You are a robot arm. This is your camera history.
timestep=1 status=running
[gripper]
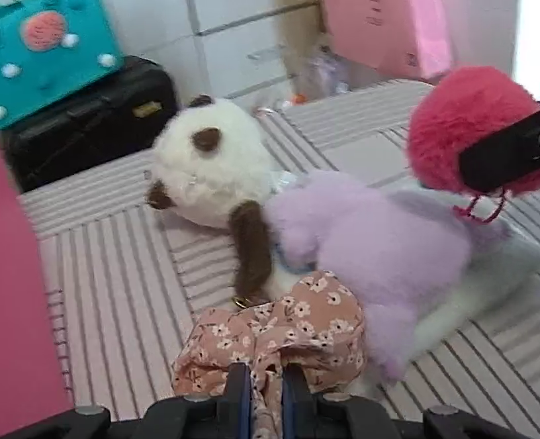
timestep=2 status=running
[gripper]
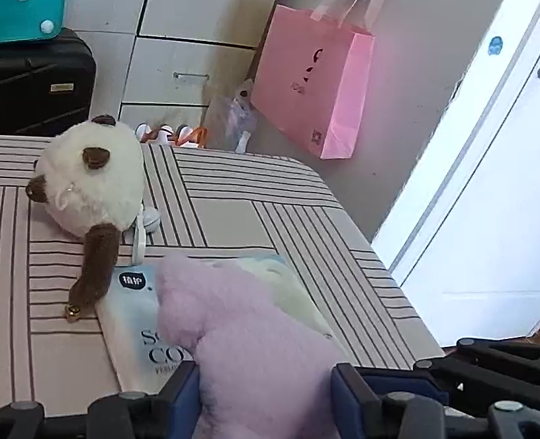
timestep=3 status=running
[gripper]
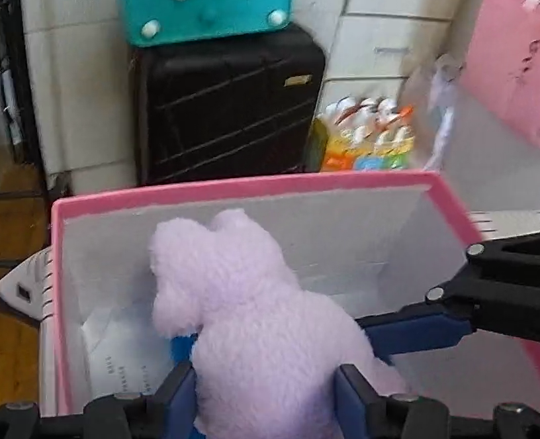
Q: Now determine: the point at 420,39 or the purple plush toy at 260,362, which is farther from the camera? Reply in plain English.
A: The farther one is the point at 420,39.
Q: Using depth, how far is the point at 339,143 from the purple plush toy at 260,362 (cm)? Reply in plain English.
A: ~108.2 cm
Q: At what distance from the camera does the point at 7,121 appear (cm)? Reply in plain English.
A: 111.7 cm.
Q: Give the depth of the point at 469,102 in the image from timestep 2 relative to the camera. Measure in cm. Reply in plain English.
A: I'd say 75.7 cm.
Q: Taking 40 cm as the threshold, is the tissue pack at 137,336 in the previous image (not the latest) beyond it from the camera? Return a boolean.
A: false
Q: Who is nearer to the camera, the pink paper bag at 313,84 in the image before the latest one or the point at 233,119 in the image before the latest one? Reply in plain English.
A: Going with the pink paper bag at 313,84 in the image before the latest one.
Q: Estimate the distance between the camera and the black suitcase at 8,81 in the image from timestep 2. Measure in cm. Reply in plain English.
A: The depth is 76.3 cm.
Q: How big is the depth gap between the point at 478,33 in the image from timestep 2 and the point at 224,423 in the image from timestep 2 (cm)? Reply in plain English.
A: by 55.5 cm
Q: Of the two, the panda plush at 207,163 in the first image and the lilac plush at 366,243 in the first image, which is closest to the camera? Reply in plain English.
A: The lilac plush is closer.
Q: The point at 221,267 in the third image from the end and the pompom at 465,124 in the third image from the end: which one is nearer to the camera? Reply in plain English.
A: The pompom at 465,124 in the third image from the end is in front.
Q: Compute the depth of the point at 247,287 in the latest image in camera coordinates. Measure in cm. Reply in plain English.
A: Approximately 16.3 cm.
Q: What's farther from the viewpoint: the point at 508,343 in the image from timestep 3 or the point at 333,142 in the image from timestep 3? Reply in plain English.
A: I'd go with the point at 333,142 in the image from timestep 3.
